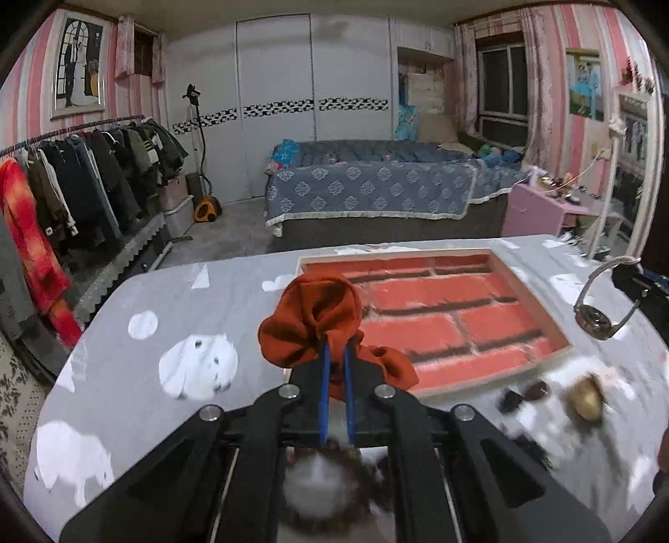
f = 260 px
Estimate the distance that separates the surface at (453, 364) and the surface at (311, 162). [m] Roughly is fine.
2.4 m
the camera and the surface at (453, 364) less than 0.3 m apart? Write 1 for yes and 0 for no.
1
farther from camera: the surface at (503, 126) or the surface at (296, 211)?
the surface at (503, 126)
